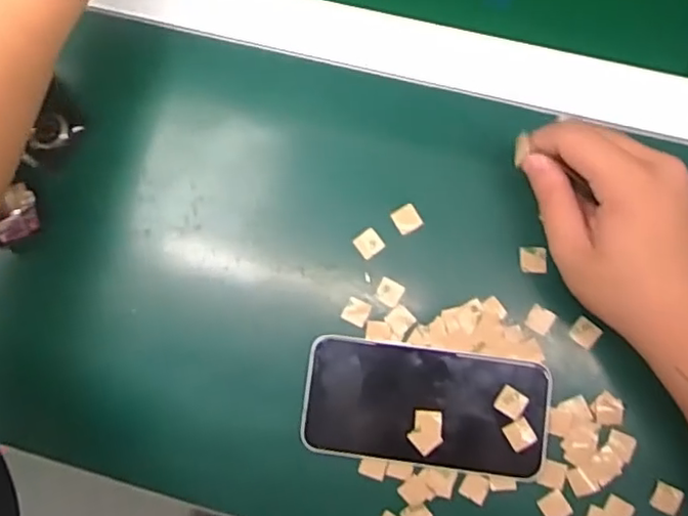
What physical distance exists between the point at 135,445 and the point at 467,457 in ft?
0.695

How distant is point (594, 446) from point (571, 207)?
0.501 feet

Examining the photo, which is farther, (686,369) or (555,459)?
(555,459)

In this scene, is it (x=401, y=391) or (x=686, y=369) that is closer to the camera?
(x=686, y=369)

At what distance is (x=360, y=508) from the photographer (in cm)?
40.4

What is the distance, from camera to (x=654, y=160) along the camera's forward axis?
1.053 ft

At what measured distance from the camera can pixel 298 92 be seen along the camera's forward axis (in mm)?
486

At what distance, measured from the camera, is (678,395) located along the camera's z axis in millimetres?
342

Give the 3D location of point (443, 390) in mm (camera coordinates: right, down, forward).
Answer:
(61, 81, 394)

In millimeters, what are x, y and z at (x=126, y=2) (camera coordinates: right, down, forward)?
(-141, -166, 420)

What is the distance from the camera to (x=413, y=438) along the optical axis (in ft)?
1.288

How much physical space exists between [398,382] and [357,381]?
0.082 ft

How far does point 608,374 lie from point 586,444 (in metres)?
0.045

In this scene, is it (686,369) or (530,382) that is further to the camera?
(530,382)

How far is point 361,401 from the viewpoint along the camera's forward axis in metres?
0.396

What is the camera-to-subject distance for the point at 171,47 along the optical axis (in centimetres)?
47.2

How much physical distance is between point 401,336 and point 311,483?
4.34 inches

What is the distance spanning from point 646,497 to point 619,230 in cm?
17.6

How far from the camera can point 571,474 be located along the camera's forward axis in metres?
0.394

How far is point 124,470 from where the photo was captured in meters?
0.414

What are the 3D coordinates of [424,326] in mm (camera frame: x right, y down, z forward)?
(51, 43, 408)
